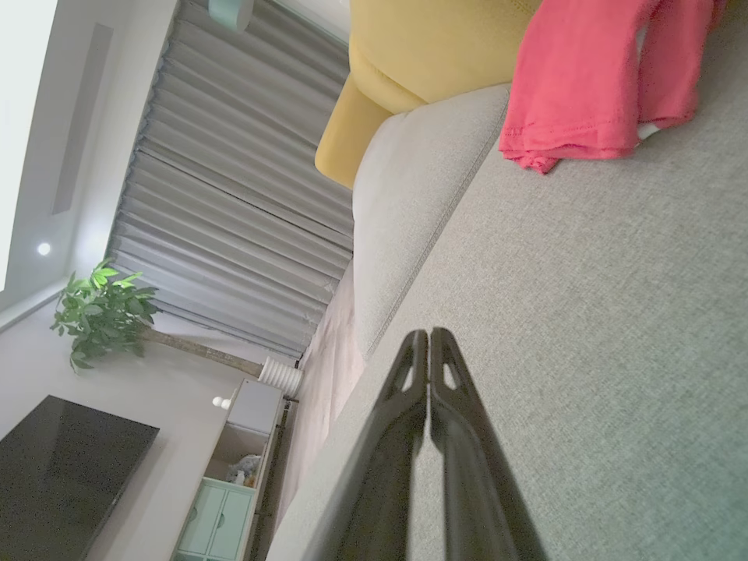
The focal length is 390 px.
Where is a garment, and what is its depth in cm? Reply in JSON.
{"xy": [596, 79], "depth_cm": 19.1}
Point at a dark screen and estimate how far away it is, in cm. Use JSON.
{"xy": [35, 476], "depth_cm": 195.7}
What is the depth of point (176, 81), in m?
3.014
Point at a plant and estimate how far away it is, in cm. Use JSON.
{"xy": [105, 312], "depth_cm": 276.6}
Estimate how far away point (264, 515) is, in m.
2.562
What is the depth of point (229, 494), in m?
2.216
